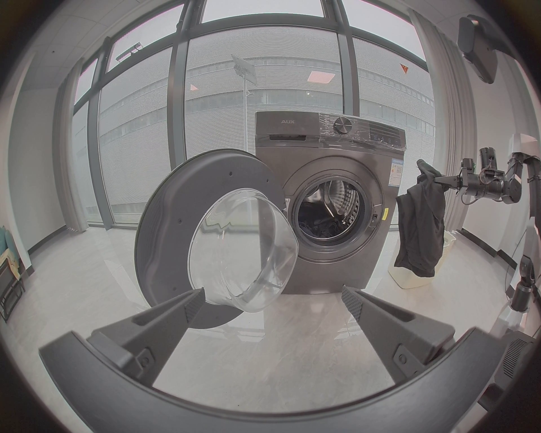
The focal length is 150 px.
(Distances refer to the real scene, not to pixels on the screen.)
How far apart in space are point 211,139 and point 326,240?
1.192m

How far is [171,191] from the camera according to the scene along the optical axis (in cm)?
18.9

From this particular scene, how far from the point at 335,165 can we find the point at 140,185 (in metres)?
1.751

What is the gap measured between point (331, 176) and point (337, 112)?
0.941m

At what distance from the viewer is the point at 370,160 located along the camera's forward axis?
1.476 ft

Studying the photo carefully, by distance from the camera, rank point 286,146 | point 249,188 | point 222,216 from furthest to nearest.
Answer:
point 286,146, point 249,188, point 222,216

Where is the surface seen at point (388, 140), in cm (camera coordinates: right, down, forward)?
(43.6, -27.7, 40.9)

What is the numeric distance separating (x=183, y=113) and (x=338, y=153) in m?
1.356

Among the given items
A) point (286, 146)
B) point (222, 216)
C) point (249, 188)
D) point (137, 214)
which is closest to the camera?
point (222, 216)

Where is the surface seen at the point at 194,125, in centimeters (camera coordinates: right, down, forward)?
(-66.6, -79.7, 108.0)

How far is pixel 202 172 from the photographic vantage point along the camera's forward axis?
221 millimetres

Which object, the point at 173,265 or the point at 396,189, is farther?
the point at 396,189

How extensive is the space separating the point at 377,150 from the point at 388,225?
33.3 centimetres

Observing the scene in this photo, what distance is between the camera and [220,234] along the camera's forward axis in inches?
10.10

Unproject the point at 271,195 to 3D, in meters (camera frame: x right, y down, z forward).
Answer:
(0.003, -0.059, 0.410)

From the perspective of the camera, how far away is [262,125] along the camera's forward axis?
432 millimetres

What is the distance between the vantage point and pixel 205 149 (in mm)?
1163

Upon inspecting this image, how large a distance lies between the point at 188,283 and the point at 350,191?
65.3 centimetres

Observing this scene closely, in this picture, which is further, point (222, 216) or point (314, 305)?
point (314, 305)

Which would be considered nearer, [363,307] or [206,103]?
[363,307]

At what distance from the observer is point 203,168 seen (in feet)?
0.728

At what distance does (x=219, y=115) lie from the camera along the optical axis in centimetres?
104.6

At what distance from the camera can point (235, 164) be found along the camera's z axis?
10.90 inches
